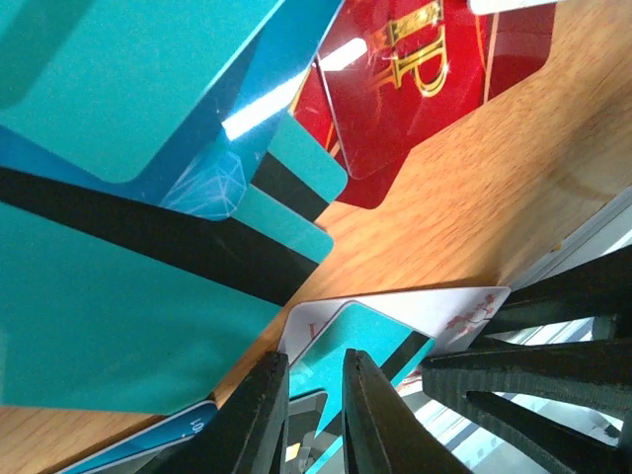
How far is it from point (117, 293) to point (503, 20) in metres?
0.084

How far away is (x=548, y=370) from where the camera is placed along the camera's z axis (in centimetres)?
10.6

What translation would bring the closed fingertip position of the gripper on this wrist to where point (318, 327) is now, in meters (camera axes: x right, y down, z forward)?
(0.001, -0.011, 0.000)

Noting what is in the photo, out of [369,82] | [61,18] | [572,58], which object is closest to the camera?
[61,18]

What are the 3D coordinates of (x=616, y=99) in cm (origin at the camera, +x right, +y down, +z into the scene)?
(8.8, -3.9, 11.1)

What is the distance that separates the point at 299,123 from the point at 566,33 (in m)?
0.068

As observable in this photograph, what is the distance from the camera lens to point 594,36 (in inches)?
3.57

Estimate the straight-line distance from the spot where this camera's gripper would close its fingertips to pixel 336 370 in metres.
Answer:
0.016

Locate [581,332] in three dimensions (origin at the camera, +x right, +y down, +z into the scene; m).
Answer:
(0.147, 0.054, 0.209)

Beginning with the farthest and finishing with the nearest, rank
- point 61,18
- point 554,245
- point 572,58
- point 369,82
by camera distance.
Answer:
point 554,245 > point 572,58 > point 369,82 > point 61,18

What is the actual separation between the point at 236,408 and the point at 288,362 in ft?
0.109

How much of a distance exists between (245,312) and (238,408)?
20 millimetres

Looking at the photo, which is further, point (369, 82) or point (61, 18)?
point (369, 82)

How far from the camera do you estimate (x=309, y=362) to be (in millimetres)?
101

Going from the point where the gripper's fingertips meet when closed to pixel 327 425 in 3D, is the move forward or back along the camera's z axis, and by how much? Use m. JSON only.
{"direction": "forward", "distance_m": 0.026}

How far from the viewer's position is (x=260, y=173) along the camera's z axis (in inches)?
2.48

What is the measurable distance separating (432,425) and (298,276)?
132 mm

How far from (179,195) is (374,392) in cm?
4.8

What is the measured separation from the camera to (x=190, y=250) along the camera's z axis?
0.210 ft

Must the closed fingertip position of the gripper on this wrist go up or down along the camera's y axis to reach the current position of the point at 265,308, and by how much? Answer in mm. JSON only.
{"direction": "up", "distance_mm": 18}

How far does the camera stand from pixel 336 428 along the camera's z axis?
0.413 feet

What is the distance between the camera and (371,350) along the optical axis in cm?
11.4

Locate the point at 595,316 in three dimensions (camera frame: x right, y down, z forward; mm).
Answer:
(96, 28, 130)

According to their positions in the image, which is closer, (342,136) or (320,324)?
(342,136)

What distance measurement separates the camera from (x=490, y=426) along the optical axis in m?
0.129

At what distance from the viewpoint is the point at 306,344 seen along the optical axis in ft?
0.316

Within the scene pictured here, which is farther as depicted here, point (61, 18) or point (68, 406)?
point (68, 406)
